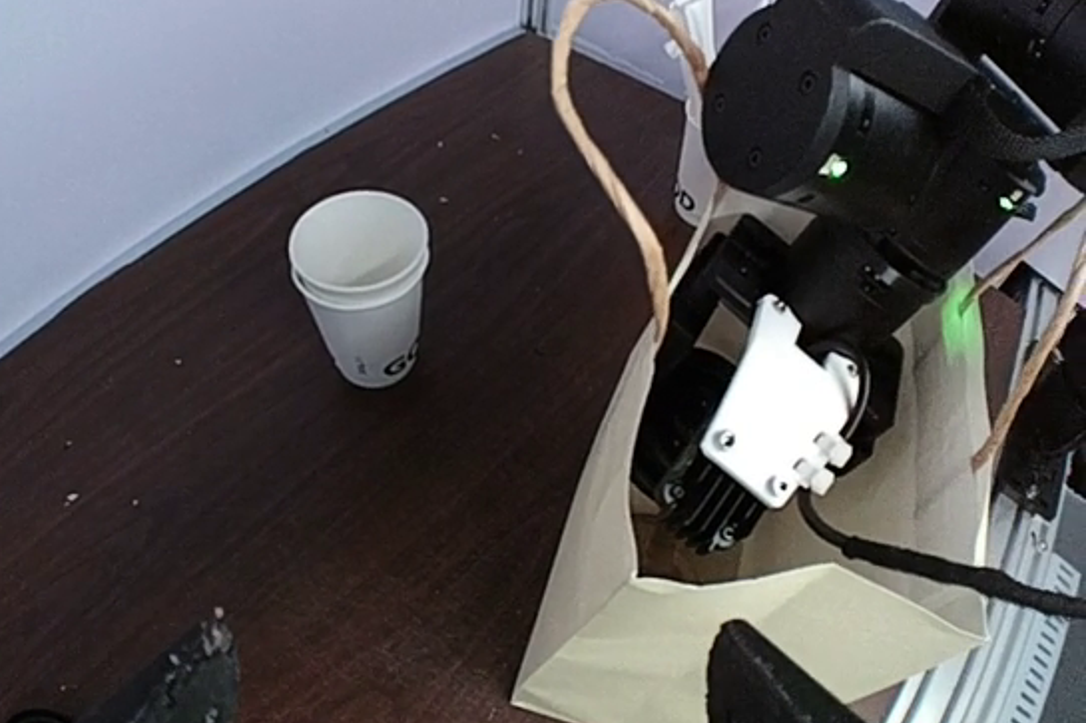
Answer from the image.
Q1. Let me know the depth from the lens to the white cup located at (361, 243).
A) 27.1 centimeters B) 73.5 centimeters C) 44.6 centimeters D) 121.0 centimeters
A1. C)

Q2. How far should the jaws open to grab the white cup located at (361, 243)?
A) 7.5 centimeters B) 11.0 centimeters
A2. A)

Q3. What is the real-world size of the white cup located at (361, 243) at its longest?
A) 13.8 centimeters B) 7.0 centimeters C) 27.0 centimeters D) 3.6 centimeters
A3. A)

